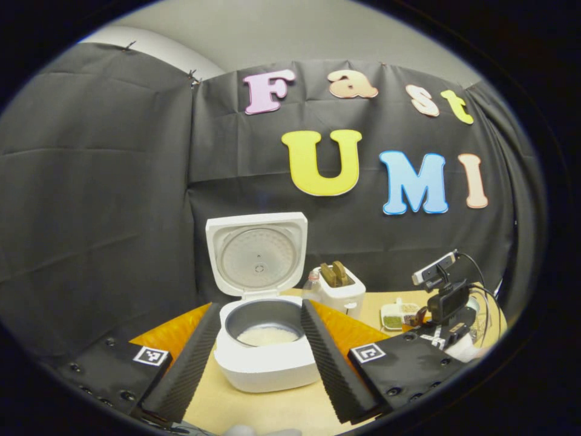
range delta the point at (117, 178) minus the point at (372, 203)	-28 centimetres
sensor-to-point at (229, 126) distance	87 centimetres
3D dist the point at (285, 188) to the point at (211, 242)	51 centimetres
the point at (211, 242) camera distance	44 centimetres
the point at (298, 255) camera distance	52 centimetres
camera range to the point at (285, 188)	86 centimetres
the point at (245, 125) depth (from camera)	86 centimetres
